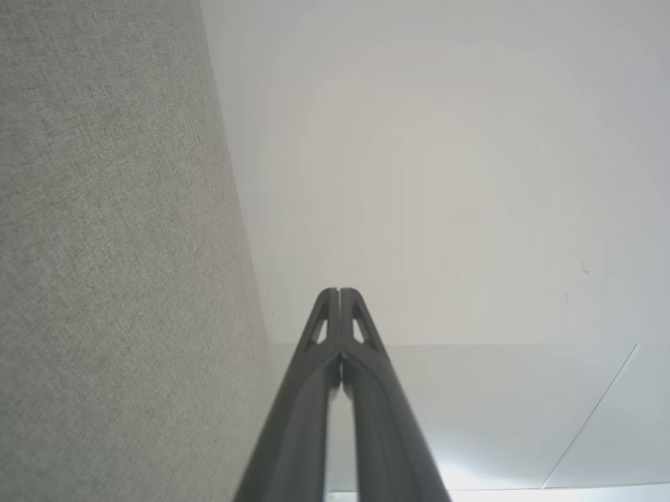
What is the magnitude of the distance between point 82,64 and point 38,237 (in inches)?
3.16

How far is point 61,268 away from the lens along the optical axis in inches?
5.63

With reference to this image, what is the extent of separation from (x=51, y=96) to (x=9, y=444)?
136mm

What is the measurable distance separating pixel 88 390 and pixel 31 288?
5.7 centimetres

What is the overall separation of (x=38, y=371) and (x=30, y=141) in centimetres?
9.0

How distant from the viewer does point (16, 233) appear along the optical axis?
4.88 inches

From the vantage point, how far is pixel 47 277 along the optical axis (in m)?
0.137

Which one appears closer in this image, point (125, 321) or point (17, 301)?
point (17, 301)

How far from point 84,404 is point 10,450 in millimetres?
33

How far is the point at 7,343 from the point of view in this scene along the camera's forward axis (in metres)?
0.122

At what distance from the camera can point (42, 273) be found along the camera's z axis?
13.4cm

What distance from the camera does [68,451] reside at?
14.8 cm

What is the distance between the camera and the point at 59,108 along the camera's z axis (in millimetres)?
138

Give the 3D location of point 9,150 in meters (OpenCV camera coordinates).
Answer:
(-0.118, -0.036, 0.120)

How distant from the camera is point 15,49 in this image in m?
0.119

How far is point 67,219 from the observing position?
0.475ft

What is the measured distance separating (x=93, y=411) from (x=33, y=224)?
9.1cm

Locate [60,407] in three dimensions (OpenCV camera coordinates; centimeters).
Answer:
(-11.7, 6.7, 14.4)

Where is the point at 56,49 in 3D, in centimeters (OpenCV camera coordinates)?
(-11.6, -8.4, 13.6)
